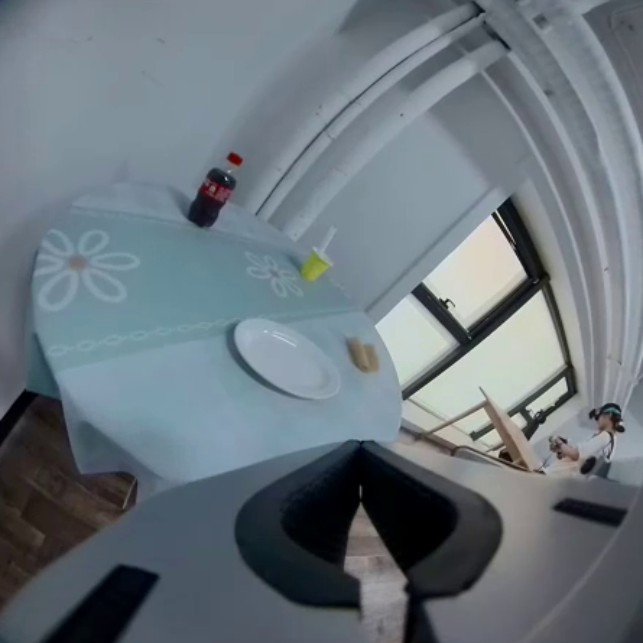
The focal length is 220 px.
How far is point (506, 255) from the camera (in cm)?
138.0
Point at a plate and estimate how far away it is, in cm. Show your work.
Position in the image: (285, 359)
Edges: (234, 327), (337, 391)
Apparent size = sqrt((337 - 234)^2 + (391 - 327)^2) = 121 px
True size ≈ 17.3 cm
Distance from the camera = focal length * true size / apparent size = 220 * 17.3 / 121 = 31.5 cm
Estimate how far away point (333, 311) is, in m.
0.574
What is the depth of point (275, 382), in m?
0.254
